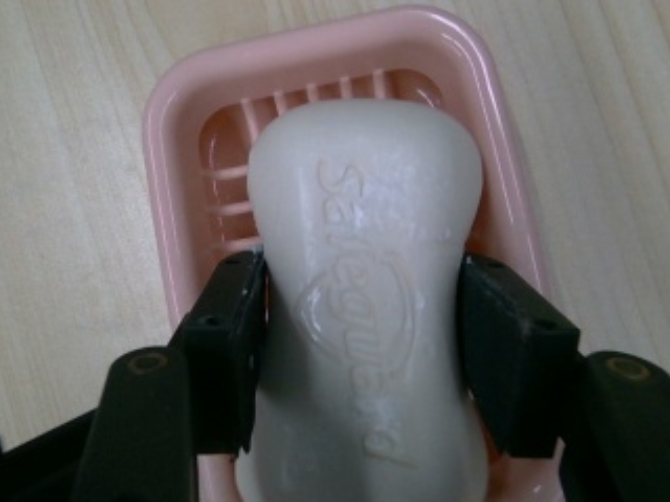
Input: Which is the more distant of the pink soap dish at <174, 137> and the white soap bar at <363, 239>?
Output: pink soap dish
